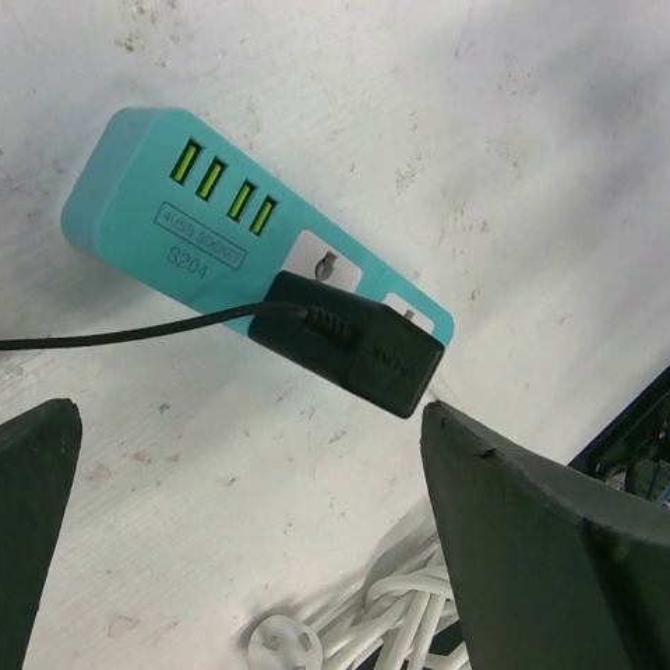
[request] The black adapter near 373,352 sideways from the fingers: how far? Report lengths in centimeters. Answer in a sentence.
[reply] The arm's lateral step to align the jaws with the black adapter near 373,352 is 3.4 centimeters to the right.
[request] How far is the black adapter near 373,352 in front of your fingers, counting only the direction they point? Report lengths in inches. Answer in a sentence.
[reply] The fingertips would draw even with the black adapter near 373,352 after a forward move of 0.9 inches.
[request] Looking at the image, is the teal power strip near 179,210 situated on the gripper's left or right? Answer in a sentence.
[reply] The teal power strip near 179,210 lies to the gripper's left.
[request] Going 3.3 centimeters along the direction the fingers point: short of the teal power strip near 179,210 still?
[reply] Yes
